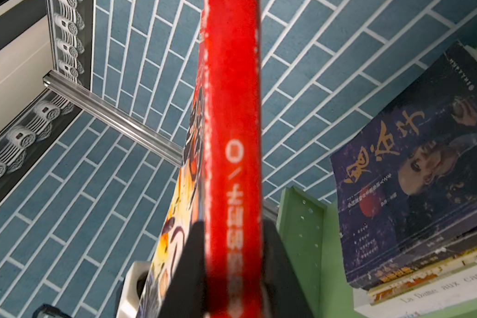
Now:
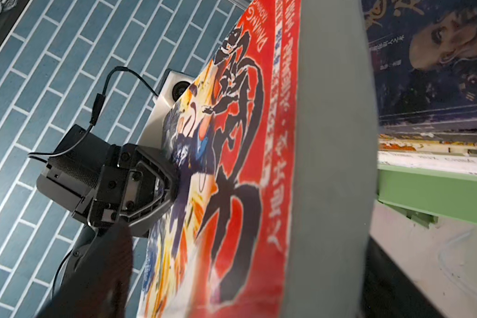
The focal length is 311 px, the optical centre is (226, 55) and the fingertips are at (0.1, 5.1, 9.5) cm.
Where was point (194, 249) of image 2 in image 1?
out of view
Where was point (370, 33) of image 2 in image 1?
[362, 181]
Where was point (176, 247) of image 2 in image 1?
out of view
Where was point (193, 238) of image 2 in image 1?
out of view
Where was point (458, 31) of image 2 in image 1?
[429, 159]
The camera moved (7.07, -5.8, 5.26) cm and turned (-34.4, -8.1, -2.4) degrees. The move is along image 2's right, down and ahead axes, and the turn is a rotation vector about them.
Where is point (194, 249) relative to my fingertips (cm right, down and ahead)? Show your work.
Match in image 1: out of view, so can't triangulate
Depth: about 13.4 cm
Right of the camera: about -1.4 cm
Down from the camera: about 7.8 cm
Offset = (right, down, depth) - fingertips = (-1.4, 7.8, 13.4) - (0.1, 5.1, 9.5) = (-1.5, 2.7, 3.9) cm
Between the fingers? no
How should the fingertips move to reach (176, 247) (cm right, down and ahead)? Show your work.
Match in image 1: out of view, so can't triangulate
Depth: about 16.2 cm
Right of the camera: about -2.6 cm
Down from the camera: about 9.3 cm
Offset = (right, down, depth) - fingertips = (-2.6, 9.3, 16.2) - (0.1, 5.1, 9.5) = (-2.7, 4.2, 6.7) cm
Between the fingers? no
